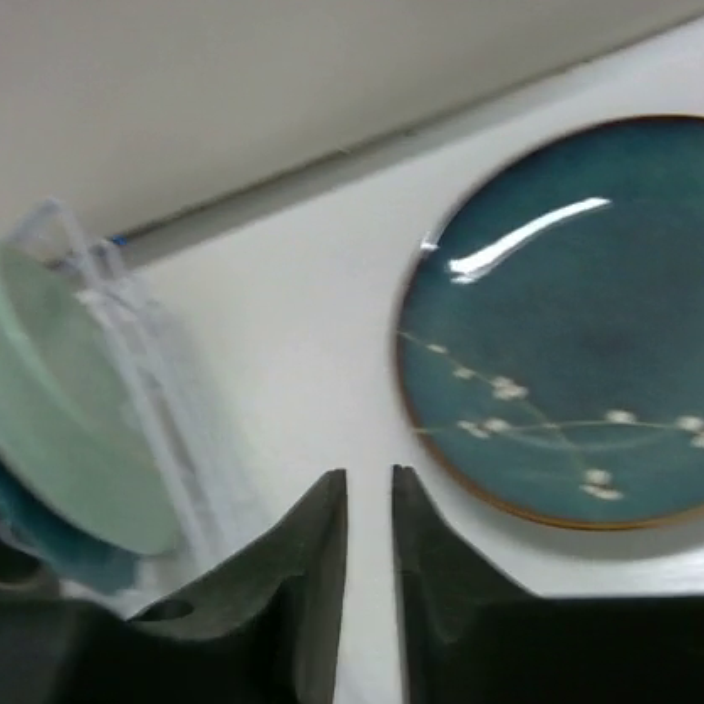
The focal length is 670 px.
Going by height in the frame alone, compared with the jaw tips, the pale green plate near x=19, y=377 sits higher.
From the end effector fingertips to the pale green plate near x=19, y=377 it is 0.197 metres.
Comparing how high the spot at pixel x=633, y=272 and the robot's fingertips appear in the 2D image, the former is higher.
